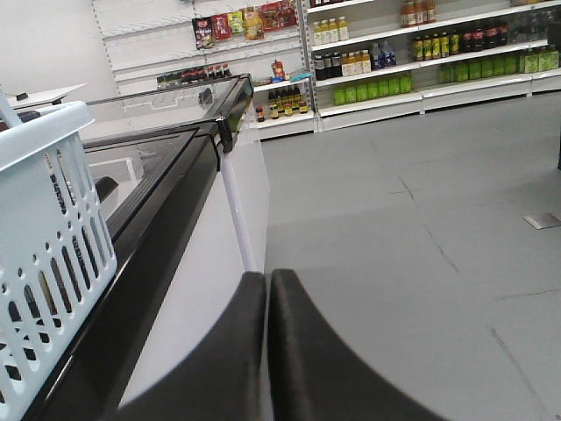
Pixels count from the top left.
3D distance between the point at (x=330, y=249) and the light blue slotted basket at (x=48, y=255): 5.9 ft
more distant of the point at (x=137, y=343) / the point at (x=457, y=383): the point at (x=457, y=383)
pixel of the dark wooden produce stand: can't see any dark wooden produce stand
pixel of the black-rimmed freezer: (x=167, y=201)
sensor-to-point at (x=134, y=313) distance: 1.3 ft
